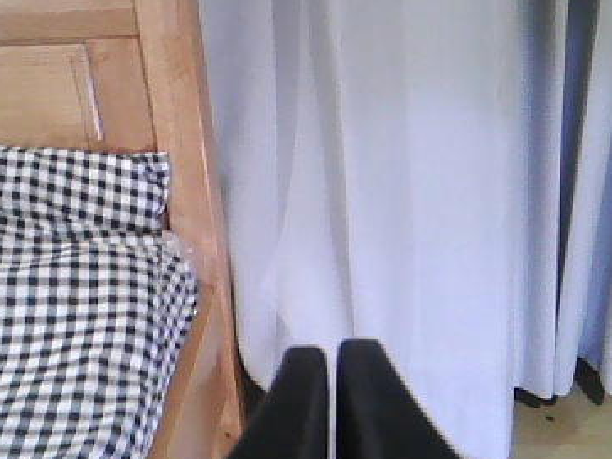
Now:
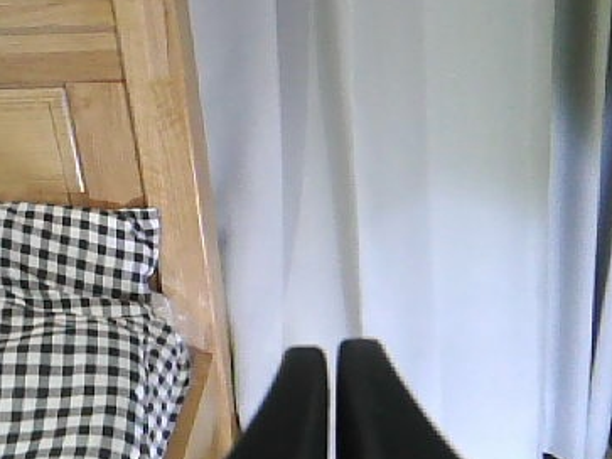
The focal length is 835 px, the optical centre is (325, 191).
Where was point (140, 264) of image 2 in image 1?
[152, 202]
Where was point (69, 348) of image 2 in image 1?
[95, 266]
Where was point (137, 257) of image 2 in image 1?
[149, 196]
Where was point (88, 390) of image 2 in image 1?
[113, 299]
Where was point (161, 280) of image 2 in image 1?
[169, 218]
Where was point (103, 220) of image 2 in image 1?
[119, 163]
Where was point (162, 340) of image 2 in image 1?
[172, 267]
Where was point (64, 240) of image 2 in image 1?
[85, 180]
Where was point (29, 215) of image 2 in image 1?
[53, 158]
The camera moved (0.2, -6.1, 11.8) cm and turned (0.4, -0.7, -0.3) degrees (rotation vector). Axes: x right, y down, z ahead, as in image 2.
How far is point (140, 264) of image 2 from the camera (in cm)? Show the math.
In image 1: (152, 202)
Lens distortion: small
Without the rotation = (152, 202) rotated by (-0.4, 0.7, 0.3) degrees = (163, 207)
Shift in y = 207 − 264 = -57 px
Pixels from centre = 207 − 191 = 16 px
Depth = (focal length × move down − pixels from centre × move ahead) / shift = (835 × (-6.1) − 16 × 11.8) / (-57) = (-5093.5 − 188.8) / (-57) = -5282.3 / (-57) = 92.7 cm
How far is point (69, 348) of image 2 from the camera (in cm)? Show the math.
In image 1: (95, 266)
Lens distortion: small
Without the rotation = (95, 266) rotated by (-0.4, 0.7, 0.3) degrees = (105, 270)
Shift in y = 270 − 348 = -78 px
Pixels from centre = 270 − 191 = 79 px
Depth = (focal length × move down − pixels from centre × move ahead) / shift = (835 × (-6.1) − 79 × 11.8) / (-78) = (-5093.5 − 932.2) / (-78) = -6025.7 / (-78) = 77.3 cm
